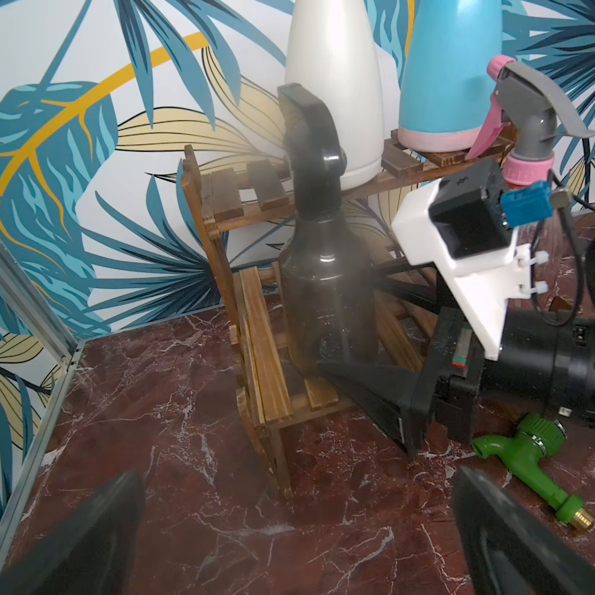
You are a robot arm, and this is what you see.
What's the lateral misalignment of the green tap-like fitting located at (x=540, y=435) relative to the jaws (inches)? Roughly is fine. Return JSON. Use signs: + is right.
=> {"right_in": 10}
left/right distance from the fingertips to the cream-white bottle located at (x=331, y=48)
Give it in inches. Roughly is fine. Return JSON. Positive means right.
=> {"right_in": 1}
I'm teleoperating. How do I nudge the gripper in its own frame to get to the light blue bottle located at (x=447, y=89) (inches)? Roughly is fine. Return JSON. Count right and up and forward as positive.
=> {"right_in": 5, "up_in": 4, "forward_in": 10}
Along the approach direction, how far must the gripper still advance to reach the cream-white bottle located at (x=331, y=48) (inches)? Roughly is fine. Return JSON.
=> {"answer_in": 8}
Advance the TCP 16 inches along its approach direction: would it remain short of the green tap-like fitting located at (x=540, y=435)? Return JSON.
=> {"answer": false}
